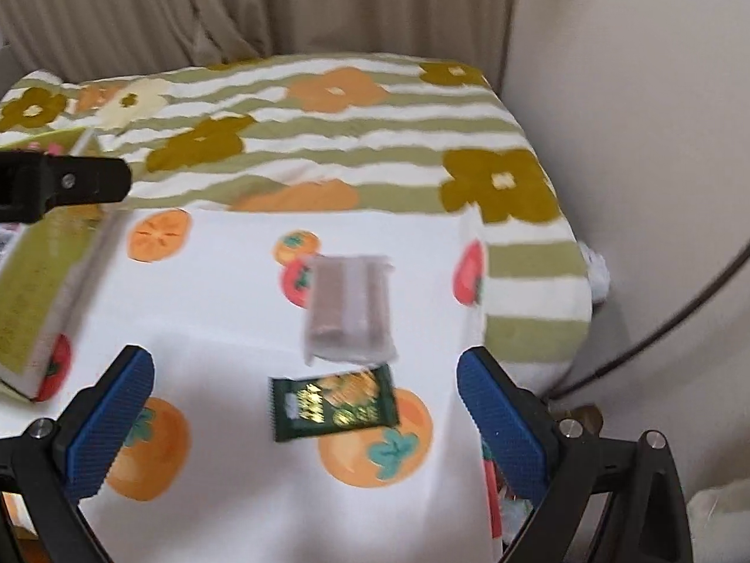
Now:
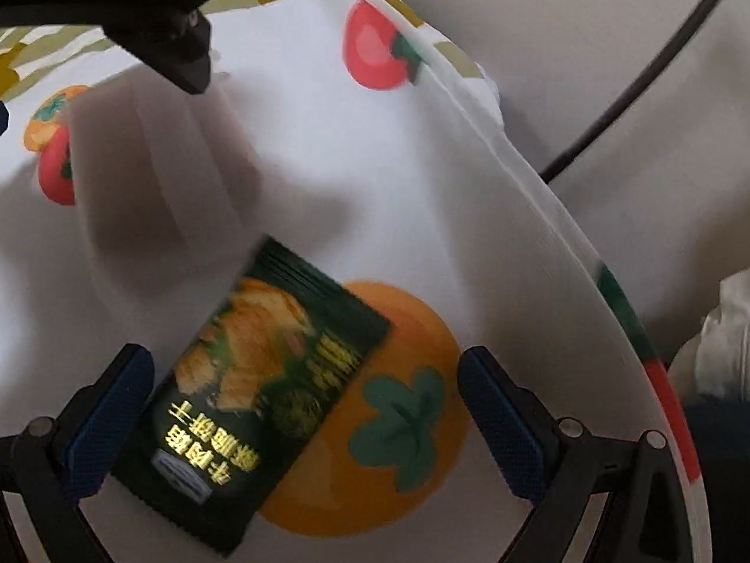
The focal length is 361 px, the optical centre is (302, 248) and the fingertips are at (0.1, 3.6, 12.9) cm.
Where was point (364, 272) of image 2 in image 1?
[410, 389]
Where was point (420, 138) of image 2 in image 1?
[464, 338]
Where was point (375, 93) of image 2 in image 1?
[459, 304]
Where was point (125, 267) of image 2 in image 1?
[317, 346]
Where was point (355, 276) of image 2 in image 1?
[405, 388]
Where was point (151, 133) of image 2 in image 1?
[348, 297]
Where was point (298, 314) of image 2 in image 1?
[375, 391]
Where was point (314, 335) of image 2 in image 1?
[371, 402]
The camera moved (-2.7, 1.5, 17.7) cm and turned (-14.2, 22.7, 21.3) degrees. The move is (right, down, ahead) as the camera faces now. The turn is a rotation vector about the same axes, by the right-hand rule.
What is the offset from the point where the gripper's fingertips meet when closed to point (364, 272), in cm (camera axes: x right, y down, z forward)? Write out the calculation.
Match in image 1: (410, 389)
Lens distortion: too large to triangulate
Depth by eye ≈ 12.9 cm
Right of the camera = (x - centre x) × depth / focal length = (364 - 302) × 12.9 / 361 = 2.2 cm
Down from the camera = (y - centre y) × depth / focal length = (272 - 248) × 12.9 / 361 = 0.9 cm
Offset = (right, down, depth) - fingertips = (2.2, 0.9, 12.9) - (0.1, 3.6, 12.9) = (2.1, -2.7, 0.0) cm
Between the fingers? no
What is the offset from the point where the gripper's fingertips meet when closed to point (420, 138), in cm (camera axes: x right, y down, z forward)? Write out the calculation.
Match in image 1: (464, 338)
Lens distortion: too large to triangulate
Depth by eye ≈ 14.3 cm
Right of the camera ≈ 5.0 cm
Down from the camera ≈ -4.7 cm
Offset = (right, down, depth) - fingertips = (5.0, -4.7, 14.3) - (0.1, 3.6, 12.9) = (4.9, -8.3, 1.4) cm
Between the fingers? no
